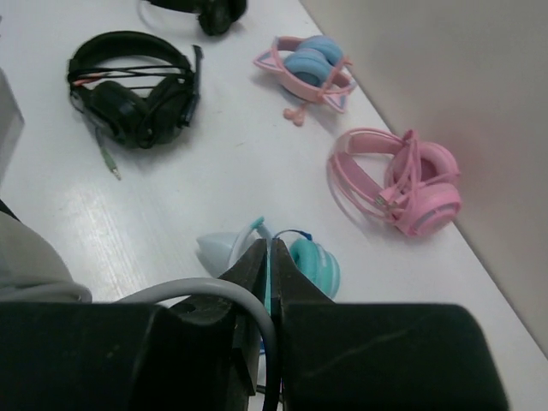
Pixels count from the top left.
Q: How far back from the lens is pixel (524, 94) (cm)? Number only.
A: 45.9
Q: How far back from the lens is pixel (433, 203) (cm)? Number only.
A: 48.5
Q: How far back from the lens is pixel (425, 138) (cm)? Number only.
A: 60.6
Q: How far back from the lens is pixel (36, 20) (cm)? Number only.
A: 47.5
